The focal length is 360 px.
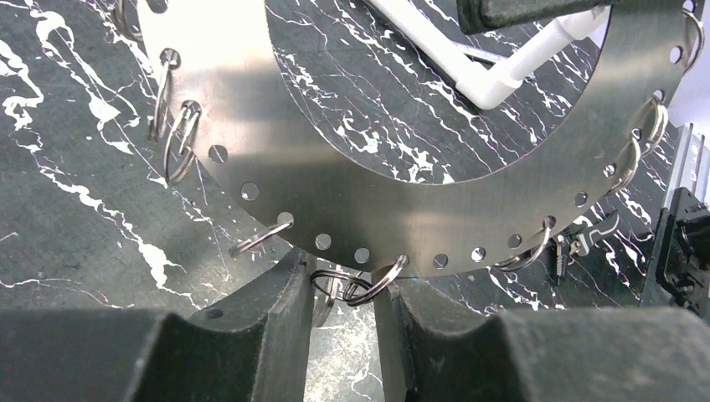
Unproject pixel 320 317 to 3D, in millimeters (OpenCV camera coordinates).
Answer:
(-19, 75, 240)

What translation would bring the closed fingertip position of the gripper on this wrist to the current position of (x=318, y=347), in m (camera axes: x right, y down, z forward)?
(-0.017, 0.075, 0.085)

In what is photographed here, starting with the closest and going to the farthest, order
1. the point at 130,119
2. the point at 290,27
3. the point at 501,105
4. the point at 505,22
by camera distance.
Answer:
the point at 505,22 < the point at 130,119 < the point at 290,27 < the point at 501,105

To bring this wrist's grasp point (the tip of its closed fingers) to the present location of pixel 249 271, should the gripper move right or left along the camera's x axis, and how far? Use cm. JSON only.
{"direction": "left", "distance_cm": 6.2}

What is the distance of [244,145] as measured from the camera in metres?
0.08

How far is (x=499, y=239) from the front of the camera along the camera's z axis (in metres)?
0.10

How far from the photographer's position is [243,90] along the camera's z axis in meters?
0.08

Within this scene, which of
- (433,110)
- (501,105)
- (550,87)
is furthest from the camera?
(550,87)

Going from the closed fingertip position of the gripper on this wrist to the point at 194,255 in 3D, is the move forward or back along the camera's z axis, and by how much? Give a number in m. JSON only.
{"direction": "forward", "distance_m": 0.076}

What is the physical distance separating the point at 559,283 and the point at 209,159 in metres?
0.36

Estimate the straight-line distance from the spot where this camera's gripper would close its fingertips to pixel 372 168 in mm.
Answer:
168

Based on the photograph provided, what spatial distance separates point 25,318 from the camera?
33 millimetres

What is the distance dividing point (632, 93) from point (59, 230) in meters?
0.27

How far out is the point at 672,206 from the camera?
1.620 ft

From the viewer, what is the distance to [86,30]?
25.3 centimetres

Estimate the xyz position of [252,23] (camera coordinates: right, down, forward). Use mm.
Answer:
(-20, -38, 75)

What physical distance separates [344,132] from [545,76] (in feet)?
1.14

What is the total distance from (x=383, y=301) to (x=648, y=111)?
89 millimetres

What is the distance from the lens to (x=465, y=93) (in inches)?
15.37

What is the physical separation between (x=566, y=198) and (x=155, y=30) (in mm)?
110

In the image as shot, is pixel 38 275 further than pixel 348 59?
No

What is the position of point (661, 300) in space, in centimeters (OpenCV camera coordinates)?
(35.6, 10.9, 40.6)

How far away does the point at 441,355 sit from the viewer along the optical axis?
47mm

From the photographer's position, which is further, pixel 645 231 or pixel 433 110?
pixel 645 231

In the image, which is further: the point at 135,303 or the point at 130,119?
the point at 130,119

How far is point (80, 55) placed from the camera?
0.24m

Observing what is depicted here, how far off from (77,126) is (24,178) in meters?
0.04
